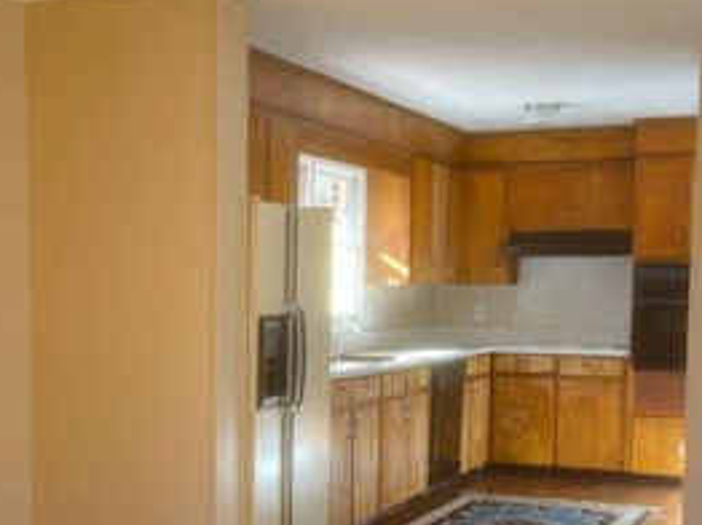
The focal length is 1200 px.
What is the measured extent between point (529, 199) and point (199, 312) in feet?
15.6

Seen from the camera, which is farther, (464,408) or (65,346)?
(464,408)

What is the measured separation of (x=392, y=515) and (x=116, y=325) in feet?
9.04

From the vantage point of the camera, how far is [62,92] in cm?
458

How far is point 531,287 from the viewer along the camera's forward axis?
9033mm

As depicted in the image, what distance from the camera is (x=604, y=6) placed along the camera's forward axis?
4913 millimetres

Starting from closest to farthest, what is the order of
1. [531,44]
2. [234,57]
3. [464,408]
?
[234,57] < [531,44] < [464,408]

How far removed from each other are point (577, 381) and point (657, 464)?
75 cm

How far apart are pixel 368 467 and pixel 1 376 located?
234cm

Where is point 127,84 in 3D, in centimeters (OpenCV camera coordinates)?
(-82, -65, 448)

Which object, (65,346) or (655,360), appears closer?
(65,346)

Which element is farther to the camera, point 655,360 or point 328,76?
point 655,360

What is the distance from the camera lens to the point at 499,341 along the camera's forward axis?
9.01 m

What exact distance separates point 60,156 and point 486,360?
14.1ft

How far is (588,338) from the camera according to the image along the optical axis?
29.2 ft

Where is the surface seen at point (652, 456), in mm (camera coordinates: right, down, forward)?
(1970, 1279, 7917)

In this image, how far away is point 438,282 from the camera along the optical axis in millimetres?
8381

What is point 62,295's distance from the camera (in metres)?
4.57

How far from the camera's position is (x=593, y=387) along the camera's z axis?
8095 mm

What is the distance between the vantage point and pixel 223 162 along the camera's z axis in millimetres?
4411

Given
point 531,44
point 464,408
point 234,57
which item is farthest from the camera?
point 464,408

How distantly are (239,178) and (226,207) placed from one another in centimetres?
17

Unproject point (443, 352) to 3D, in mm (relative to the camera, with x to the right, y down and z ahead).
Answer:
(588, 581, 7734)
